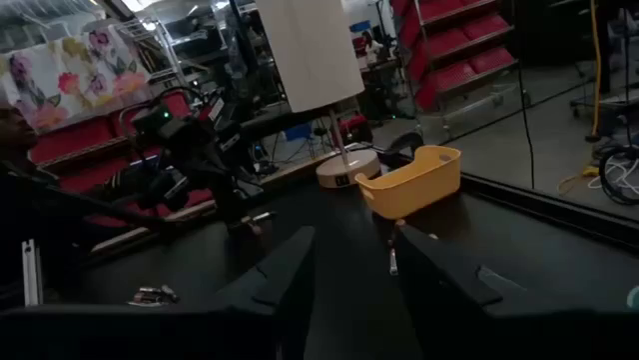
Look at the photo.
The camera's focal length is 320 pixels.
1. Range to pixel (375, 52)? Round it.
Around 437 centimetres
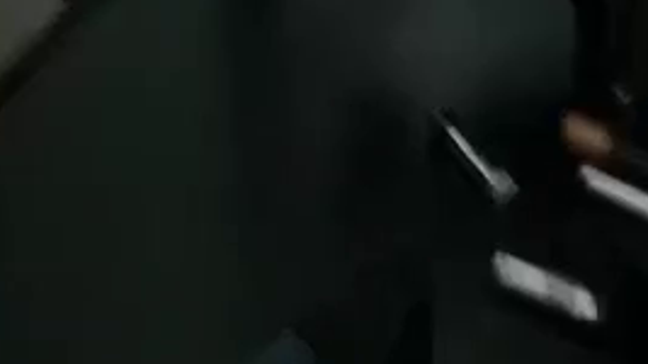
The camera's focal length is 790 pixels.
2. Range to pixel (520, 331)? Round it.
Around 23 centimetres
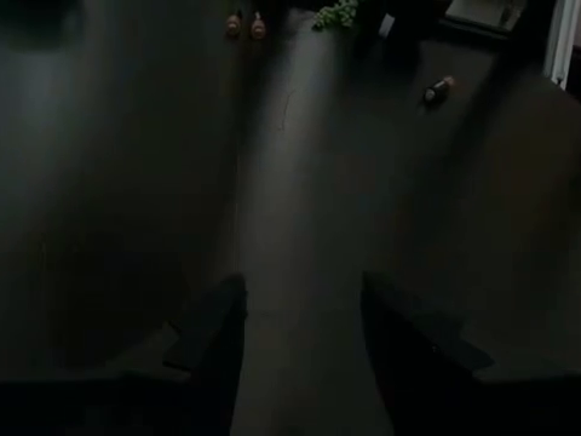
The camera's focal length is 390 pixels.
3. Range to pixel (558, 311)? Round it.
Around 20 centimetres
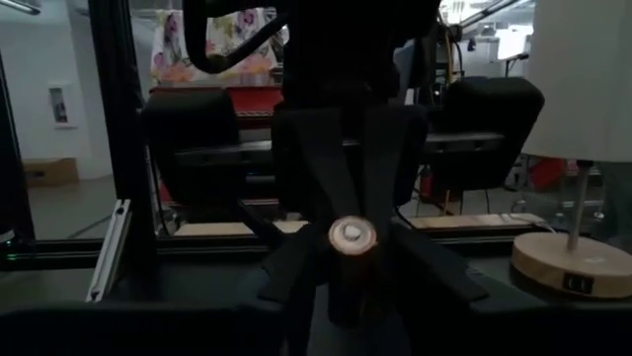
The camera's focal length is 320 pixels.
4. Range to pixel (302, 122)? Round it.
Around 14 centimetres
